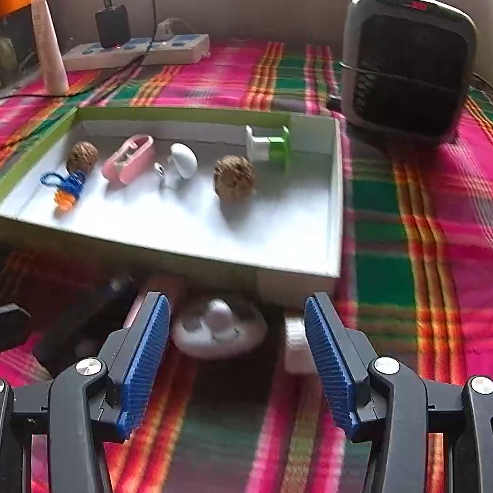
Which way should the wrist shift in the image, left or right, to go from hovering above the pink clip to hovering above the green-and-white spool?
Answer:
Right.
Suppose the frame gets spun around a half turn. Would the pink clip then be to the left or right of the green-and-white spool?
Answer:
Right.
